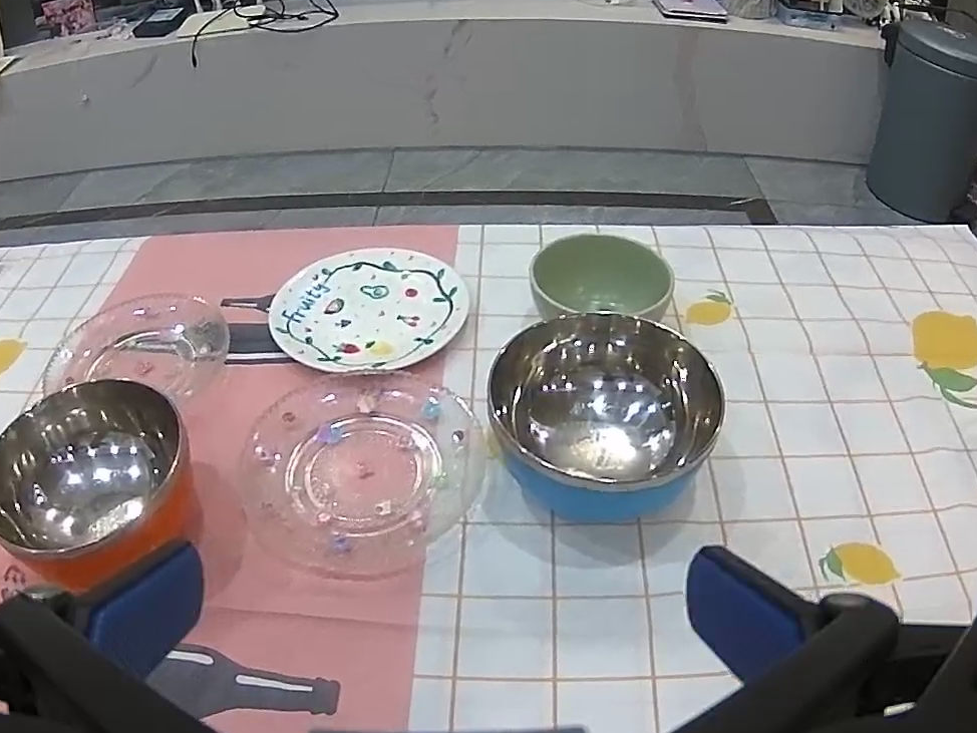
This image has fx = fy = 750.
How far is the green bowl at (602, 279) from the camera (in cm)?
53.4
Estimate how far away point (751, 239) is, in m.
0.632
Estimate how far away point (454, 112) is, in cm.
160.3
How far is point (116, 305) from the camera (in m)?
0.607
